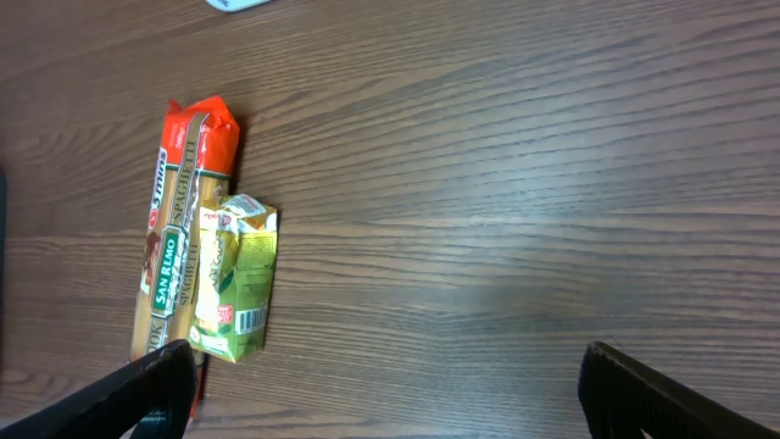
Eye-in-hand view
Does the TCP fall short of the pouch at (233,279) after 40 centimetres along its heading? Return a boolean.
false
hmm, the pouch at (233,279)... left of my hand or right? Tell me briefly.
Left, that's it.
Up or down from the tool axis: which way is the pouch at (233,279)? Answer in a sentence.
Shift down.
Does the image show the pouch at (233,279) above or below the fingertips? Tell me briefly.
The pouch at (233,279) appears above the fingertips in the image.
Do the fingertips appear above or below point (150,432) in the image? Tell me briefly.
The fingertips appear above point (150,432) in the image.
